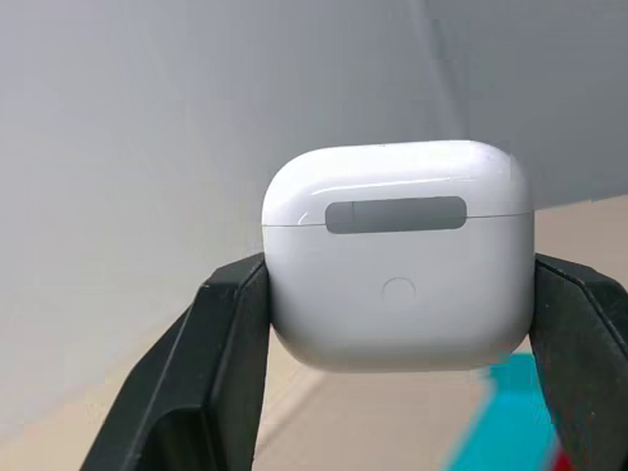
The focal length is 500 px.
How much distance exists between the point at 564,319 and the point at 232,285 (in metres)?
0.054

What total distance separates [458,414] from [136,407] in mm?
307

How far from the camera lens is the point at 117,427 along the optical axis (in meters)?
0.061

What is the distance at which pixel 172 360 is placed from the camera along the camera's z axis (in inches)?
2.59

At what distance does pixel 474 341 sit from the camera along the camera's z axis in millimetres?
86

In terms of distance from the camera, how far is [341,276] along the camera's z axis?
0.292 ft

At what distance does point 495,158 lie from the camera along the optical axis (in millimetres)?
85

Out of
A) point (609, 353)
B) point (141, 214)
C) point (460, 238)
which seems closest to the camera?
point (609, 353)

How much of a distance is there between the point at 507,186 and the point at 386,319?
1.22 inches

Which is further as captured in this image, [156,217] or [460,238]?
[156,217]

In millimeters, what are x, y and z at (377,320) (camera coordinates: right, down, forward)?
(11, 15, 88)

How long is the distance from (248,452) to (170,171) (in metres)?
0.777

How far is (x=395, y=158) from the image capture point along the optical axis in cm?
8.9

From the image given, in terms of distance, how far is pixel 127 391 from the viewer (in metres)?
0.064

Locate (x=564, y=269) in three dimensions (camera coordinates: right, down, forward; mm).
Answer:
(42, 6, 81)

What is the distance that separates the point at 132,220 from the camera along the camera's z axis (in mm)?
749

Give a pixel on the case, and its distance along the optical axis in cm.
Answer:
(399,256), 8.7 cm

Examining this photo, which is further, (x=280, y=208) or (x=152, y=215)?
(x=152, y=215)
